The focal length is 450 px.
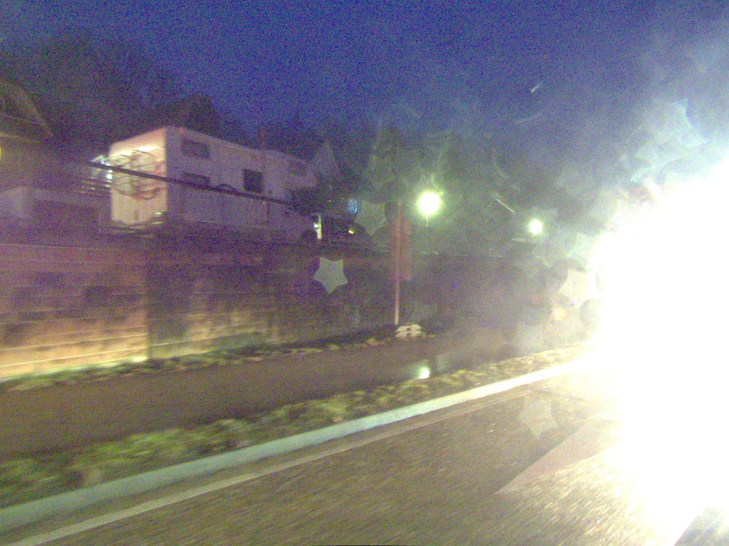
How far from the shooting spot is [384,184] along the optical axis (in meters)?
48.7

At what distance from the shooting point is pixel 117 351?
6.59m

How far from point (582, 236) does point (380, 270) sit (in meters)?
50.4

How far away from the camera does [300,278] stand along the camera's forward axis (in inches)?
401

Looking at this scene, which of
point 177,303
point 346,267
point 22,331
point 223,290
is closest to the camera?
point 22,331

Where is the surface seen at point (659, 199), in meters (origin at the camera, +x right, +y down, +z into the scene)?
(13.05, -3.14, 19.91)

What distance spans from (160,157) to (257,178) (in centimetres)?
268

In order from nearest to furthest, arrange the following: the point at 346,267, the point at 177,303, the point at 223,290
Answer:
the point at 177,303
the point at 223,290
the point at 346,267

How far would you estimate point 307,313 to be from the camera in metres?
10.3

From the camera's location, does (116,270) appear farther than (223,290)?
No

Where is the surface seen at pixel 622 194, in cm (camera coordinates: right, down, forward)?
(1204, -350, 2101)

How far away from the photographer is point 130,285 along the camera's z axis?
6.82 metres

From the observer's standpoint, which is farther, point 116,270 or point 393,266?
point 393,266

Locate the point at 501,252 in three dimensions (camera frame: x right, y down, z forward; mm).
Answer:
(7761, -1100, 25473)

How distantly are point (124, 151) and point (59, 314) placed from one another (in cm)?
610

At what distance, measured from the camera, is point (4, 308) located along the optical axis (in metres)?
5.45

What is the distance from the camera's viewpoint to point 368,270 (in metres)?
12.8

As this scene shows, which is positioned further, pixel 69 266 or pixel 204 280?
pixel 204 280

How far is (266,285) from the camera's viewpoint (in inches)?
365

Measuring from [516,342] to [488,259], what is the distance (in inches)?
569

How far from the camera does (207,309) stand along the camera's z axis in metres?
7.94

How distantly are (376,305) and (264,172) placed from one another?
15.4 ft

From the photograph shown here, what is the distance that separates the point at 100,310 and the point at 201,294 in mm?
1739
